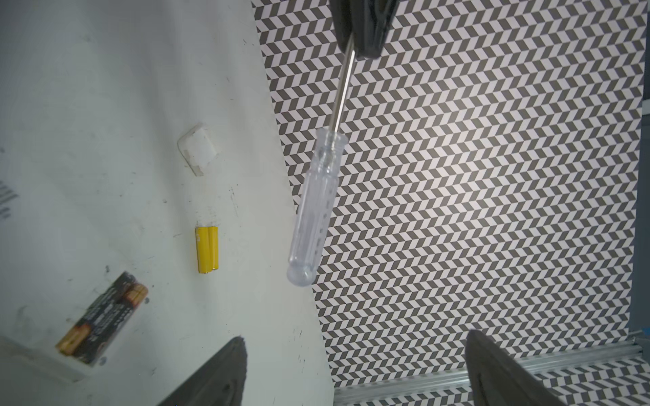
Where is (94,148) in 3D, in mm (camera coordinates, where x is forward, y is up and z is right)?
(147, 40, -165)

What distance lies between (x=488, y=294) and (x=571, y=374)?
1.147ft

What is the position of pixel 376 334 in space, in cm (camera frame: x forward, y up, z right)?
(69.4, -34.5, 8.8)

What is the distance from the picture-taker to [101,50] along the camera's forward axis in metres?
0.16

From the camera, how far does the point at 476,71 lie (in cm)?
55.2

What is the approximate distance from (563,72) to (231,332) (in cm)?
84.8

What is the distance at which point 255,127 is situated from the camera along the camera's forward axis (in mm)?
422

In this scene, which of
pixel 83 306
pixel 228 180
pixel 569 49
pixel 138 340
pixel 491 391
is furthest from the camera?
pixel 569 49

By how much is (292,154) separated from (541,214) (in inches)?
27.02

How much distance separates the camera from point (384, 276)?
65.9cm

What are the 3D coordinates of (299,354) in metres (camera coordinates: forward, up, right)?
(0.466, -0.273, -0.100)

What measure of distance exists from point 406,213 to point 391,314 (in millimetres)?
291

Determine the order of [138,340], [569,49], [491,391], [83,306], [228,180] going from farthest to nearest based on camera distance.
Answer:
[569,49] > [228,180] > [138,340] > [83,306] > [491,391]

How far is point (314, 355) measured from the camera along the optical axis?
0.58 metres

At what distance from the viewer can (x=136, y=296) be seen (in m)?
0.15

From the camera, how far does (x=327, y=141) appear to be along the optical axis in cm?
10.5

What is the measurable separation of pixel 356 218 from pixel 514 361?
55.9 centimetres

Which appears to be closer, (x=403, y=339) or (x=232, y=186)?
(x=232, y=186)

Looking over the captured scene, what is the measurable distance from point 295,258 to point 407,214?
547 mm

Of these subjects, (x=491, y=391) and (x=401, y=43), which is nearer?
(x=491, y=391)

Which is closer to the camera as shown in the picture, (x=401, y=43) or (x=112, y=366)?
(x=112, y=366)

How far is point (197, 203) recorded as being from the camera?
235 millimetres

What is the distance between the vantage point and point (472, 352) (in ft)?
0.29
